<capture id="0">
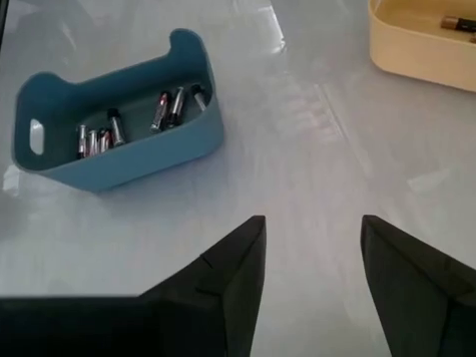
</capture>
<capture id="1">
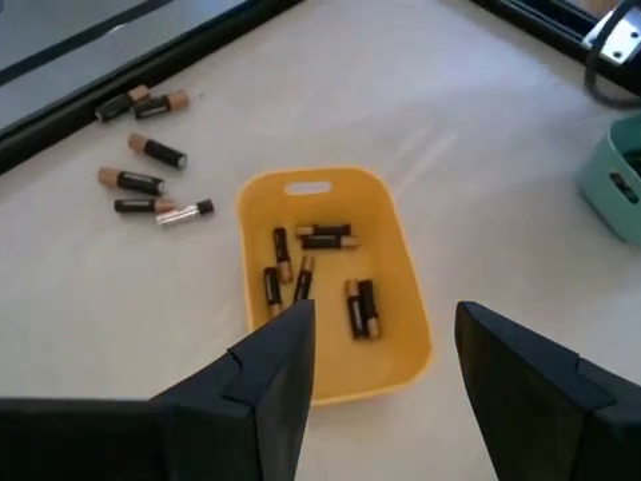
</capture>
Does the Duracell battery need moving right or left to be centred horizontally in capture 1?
right

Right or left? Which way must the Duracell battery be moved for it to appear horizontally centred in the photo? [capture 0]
left

